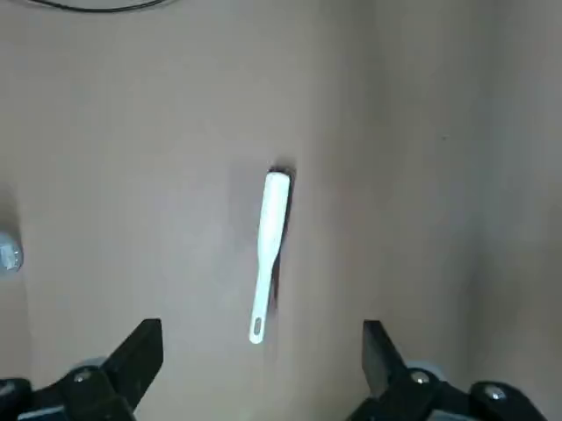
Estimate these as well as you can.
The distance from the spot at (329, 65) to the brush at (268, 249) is 32.6 centimeters.
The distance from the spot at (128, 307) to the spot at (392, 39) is 66.4 centimeters.
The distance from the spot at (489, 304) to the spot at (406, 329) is 15.9 centimeters.
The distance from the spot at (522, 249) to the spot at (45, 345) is 90.2 centimeters.
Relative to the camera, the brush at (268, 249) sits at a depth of 56.5 centimeters.
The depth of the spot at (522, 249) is 60.8 centimeters.
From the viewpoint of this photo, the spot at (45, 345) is 64.0 centimeters away.
